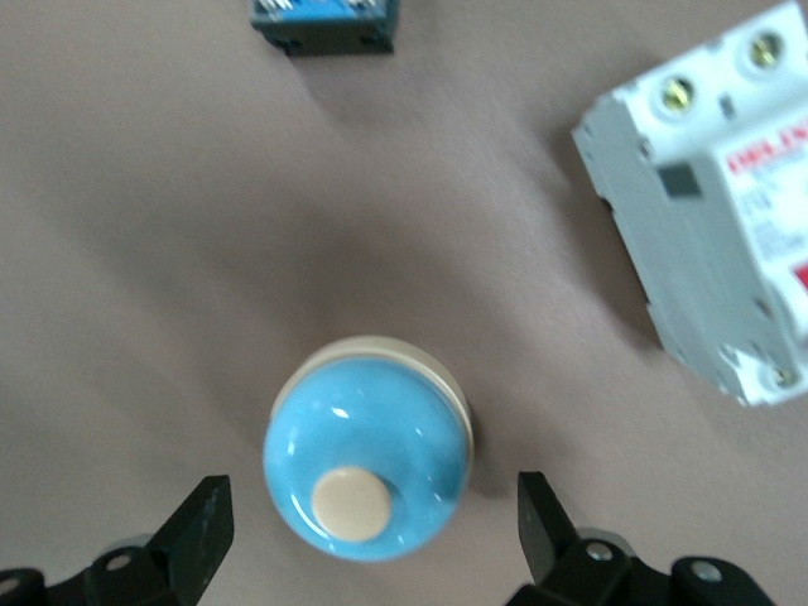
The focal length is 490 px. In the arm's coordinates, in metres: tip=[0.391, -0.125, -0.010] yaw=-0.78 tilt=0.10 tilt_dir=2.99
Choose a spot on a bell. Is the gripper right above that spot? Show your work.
Bell: at (368, 463)
Spot straight below the gripper: (374, 482)
Error right in the picture ≈ 0.004 m
Error up in the picture ≈ 0.027 m
Picture right, in the arm's axes = (cos(yaw), sin(yaw)) = (cos(-0.78), sin(-0.78)) = (0.711, -0.703)
Picture up, in the arm's axes = (-sin(yaw), cos(yaw)) = (0.703, 0.711)
Move = error right × picture right + error up × picture up = 0.004 × (0.711, -0.703) + 0.027 × (0.703, 0.711) = (0.022, 0.016) m
Goal = tip + move = (0.391, -0.125) + (0.022, 0.016) = (0.413, -0.109) m
Length of the move = √(0.022² + 0.016²) = 0.027 m
Lined up (within 0.02 m)? 0.027 ≥ 0.02, so no
